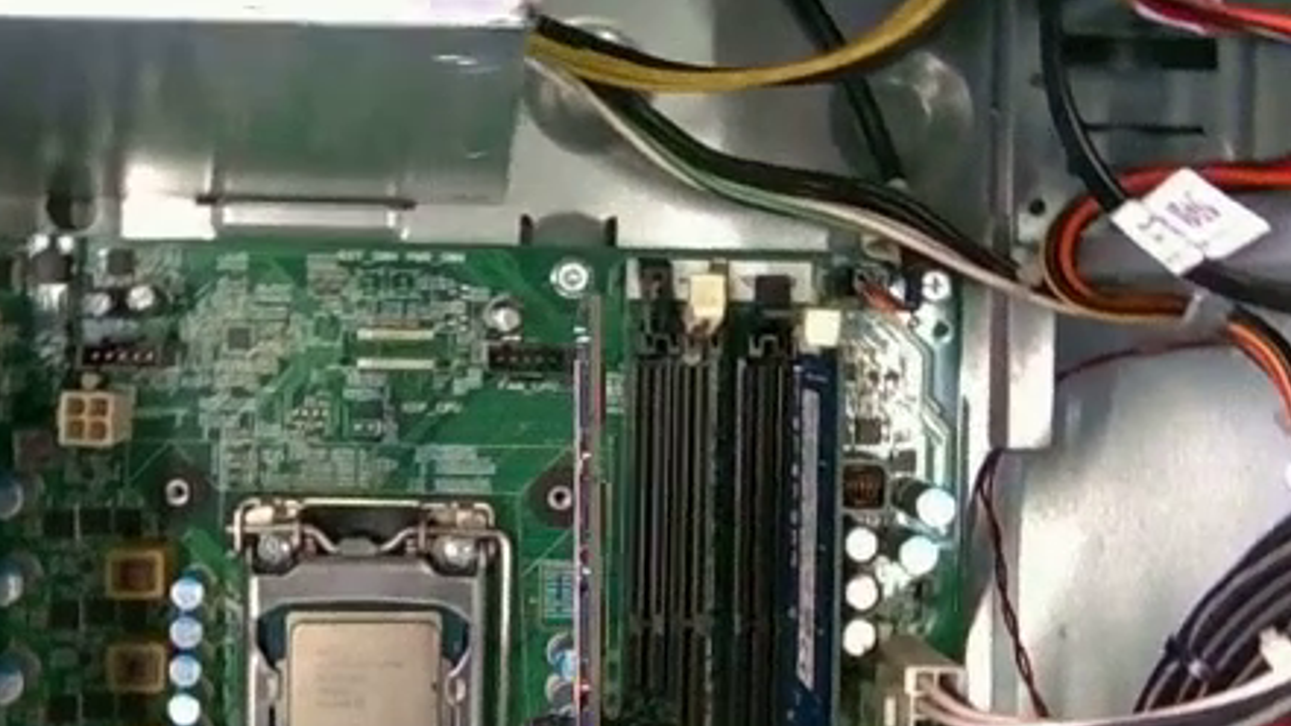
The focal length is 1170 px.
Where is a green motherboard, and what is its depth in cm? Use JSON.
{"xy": [182, 560], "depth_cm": 22.9}
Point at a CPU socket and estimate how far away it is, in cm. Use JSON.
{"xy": [370, 601], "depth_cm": 22.6}
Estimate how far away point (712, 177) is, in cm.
22.5
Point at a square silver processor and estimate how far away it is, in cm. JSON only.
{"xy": [358, 712], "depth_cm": 22.4}
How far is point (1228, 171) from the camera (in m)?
0.179
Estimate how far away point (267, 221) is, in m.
0.235
